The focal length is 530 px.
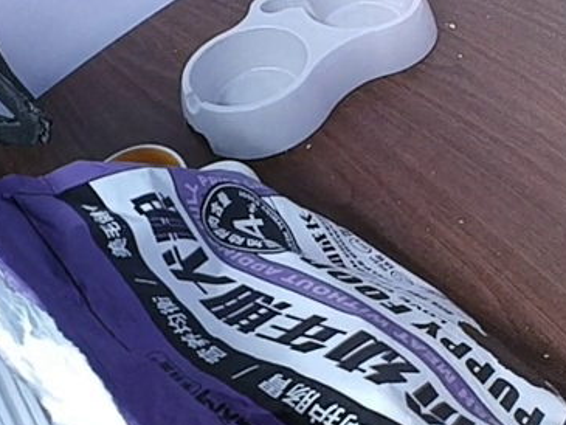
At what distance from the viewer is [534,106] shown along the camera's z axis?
0.474 metres

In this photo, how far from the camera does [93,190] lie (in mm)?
210

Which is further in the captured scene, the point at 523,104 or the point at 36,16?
the point at 36,16

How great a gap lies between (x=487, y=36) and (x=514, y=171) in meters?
0.194

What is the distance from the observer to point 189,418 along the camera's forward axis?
0.122 meters

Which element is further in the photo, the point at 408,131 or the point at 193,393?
the point at 408,131

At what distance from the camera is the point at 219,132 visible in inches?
19.39

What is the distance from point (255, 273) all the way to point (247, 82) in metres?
0.384

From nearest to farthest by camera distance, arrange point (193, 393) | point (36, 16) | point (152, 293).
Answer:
1. point (193, 393)
2. point (152, 293)
3. point (36, 16)

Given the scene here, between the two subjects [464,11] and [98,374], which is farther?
[464,11]

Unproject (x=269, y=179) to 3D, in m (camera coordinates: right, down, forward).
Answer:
(-0.013, -0.031, 0.485)

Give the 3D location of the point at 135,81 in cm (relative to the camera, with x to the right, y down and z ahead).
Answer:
(-17.9, -16.4, 62.0)

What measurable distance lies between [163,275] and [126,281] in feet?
0.056

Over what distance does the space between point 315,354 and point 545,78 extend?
0.457 meters

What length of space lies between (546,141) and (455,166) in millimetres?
97

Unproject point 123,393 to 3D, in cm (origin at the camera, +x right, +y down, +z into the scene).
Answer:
(-3.7, 4.3, 11.5)

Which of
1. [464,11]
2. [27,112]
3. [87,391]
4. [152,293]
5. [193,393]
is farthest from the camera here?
[464,11]

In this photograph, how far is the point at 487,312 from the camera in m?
0.371

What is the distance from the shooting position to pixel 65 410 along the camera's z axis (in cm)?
11.7

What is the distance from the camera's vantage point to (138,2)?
73.0 centimetres

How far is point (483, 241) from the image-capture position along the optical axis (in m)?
0.406

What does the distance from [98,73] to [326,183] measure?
0.370 m

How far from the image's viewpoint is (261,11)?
560 mm
